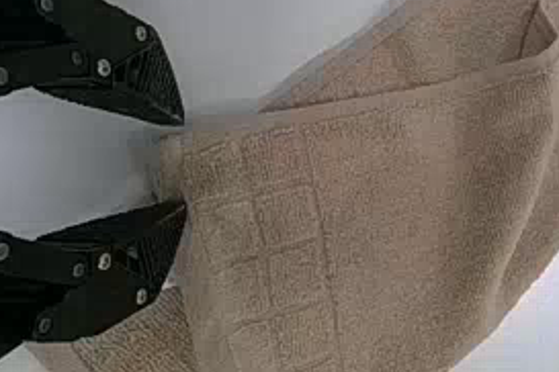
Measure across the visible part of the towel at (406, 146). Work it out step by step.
True size ≈ 18.4 cm
Opposite edges: (344, 46), (509, 310)
Size in the image = √((509 − 344)² + (310 − 46)²) = 311 px
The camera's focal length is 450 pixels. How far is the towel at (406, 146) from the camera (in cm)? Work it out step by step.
Distance from the camera = focal length × true size / size in the image = 450 × 18.4 / 311 = 26.6 cm
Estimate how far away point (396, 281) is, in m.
0.24
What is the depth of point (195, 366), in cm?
20.2
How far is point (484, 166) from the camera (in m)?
0.25
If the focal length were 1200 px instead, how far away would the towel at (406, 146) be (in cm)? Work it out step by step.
Distance from the camera = focal length × true size / size in the image = 1200 × 18.4 / 311 = 71.0 cm
